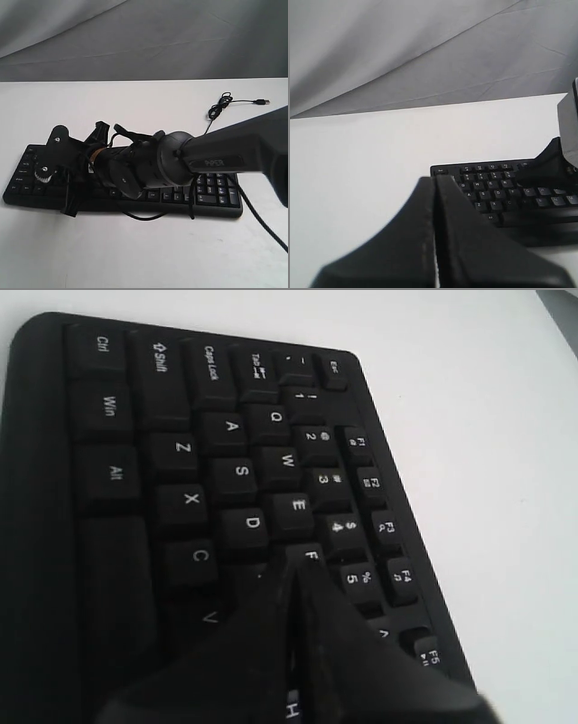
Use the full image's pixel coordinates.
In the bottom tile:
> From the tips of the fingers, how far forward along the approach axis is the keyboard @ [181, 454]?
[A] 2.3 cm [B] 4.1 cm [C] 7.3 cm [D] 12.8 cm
[B]
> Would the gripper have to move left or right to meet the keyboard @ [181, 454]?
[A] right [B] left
[B]
